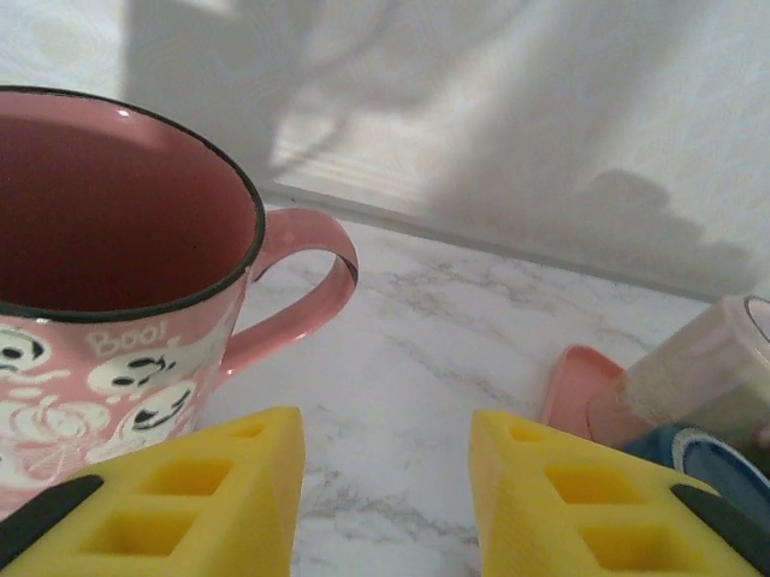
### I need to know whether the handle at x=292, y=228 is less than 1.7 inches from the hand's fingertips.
No.

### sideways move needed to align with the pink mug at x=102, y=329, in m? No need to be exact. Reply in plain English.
For the fingers to line up with the pink mug at x=102, y=329, the hand should shift 0.06 meters to the left.

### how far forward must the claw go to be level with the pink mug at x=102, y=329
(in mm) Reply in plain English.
Measured along the approach axis, the fingertips are short of the pink mug at x=102, y=329 by 8 millimeters.

